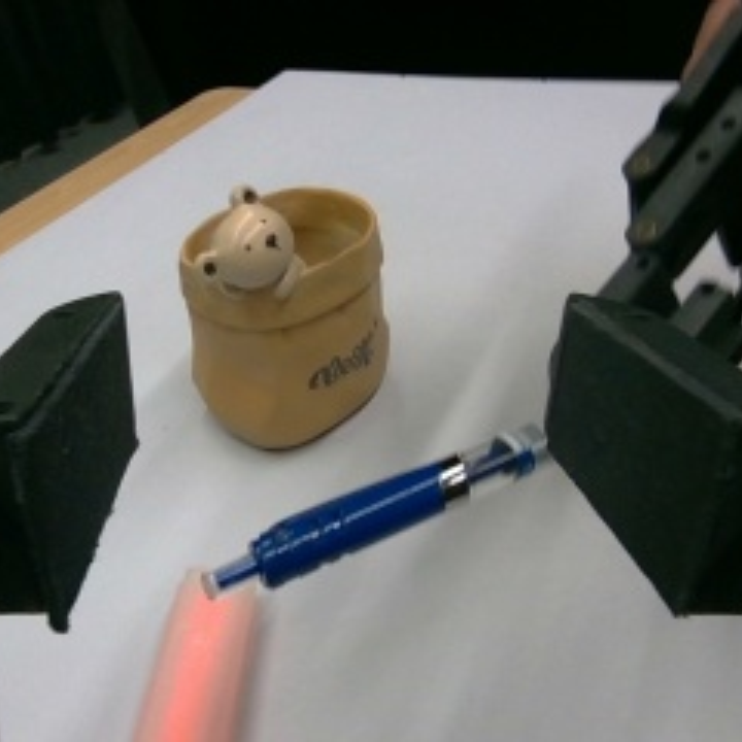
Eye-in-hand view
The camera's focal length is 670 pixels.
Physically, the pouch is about 10.7 cm in length.
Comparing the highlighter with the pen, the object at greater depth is the highlighter.
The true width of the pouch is 7.5 cm.
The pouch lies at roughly 23.7 cm from the camera.
